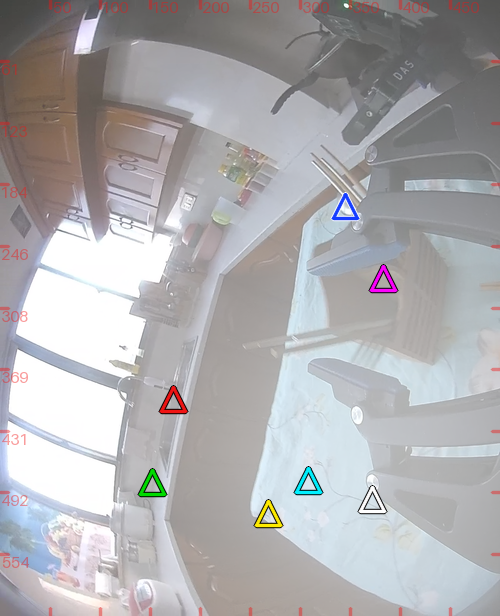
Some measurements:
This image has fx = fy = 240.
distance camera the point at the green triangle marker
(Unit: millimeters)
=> 1337 millimeters
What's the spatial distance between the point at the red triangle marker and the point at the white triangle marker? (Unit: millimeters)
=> 1393 millimeters
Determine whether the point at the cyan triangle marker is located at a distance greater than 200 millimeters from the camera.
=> yes
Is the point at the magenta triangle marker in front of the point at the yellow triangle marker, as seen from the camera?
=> yes
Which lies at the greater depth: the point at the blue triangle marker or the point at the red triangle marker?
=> the point at the red triangle marker
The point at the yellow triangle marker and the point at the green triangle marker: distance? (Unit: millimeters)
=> 1474 millimeters
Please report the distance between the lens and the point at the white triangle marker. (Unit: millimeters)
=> 222 millimeters
